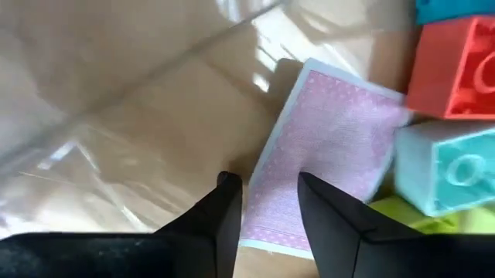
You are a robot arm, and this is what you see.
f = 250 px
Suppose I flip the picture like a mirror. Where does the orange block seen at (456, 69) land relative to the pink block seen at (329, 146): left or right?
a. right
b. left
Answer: b.
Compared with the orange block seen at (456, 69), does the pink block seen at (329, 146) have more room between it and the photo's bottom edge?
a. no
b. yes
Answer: a.
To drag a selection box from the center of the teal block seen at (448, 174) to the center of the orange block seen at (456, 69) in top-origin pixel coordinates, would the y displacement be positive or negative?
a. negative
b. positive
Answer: a.
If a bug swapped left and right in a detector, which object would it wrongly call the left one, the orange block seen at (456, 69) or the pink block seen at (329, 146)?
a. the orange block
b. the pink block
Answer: a.
